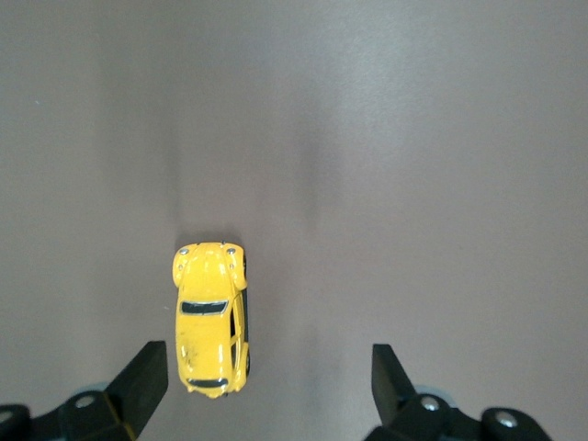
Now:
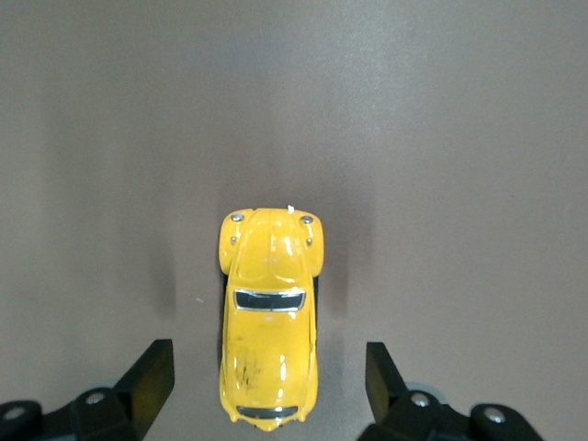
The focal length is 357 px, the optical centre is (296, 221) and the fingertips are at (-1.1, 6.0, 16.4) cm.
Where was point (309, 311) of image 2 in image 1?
[231, 314]
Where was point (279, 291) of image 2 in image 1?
[210, 301]
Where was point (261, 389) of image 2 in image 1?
[198, 366]
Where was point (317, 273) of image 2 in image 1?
[243, 286]
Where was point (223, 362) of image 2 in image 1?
[176, 350]
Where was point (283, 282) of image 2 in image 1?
[213, 295]
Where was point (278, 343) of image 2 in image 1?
[207, 335]
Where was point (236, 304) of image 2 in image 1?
[181, 311]
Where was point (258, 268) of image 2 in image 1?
[196, 286]
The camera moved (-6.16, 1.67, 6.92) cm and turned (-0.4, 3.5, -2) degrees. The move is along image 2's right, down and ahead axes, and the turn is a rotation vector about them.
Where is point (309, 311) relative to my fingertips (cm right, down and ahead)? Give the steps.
In image 1: (231, 314)
Lens distortion: small
Without the rotation = (231, 314) rotated by (0.4, -3.5, 2) degrees = (205, 310)
Disparity in x = 205 - 309 = -104 px
Pixels from centre = 205 - 296 = -91 px
Depth = (focal length · move right - pixels from centre · move ahead) / disparity = (357 · (-6.16) - (-91) · 6.92) / (-104) = (-2199.12 - (-629.72)) / (-104) = -1569.4 / (-104) = 15.1 cm
Right of the camera = (x - centre x) · depth / focal length = (309 - 296) · 15.1 / 357 = 0.5 cm
Down from the camera = (y - centre y) · depth / focal length = (311 - 221) · 15.1 / 357 = 3.8 cm
From the fingertips = (right, down, depth) - fingertips = (0.5, 3.8, 15.1) - (-1.1, 6.0, 16.4) = (1.6, -2.2, -1.3) cm
Between the fingers? no
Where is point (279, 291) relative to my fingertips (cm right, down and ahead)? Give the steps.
In image 1: (210, 301)
Lens distortion: small
Without the rotation = (210, 301) rotated by (0.4, -3.5, 2) degrees = (184, 296)
Disparity in x = 184 - 279 = -95 px
Pixels from centre = 184 - 296 = -112 px
Depth = (focal length · move right - pixels from centre · move ahead) / disparity = (357 · (-6.16) - (-112) · 6.92) / (-95) = (-2199.12 - (-775.04)) / (-95) = -1424.08 / (-95) = 15.0 cm
Right of the camera = (x - centre x) · depth / focal length = (279 - 296) · 15.0 / 357 = -0.7 cm
Down from the camera = (y - centre y) · depth / focal length = (291 - 221) · 15.0 / 357 = 2.9 cm
From the fingertips = (right, down, depth) - fingertips = (-0.7, 2.9, 15.0) - (-1.1, 6.0, 16.4) = (0.4, -3.1, -1.4) cm
Between the fingers? no
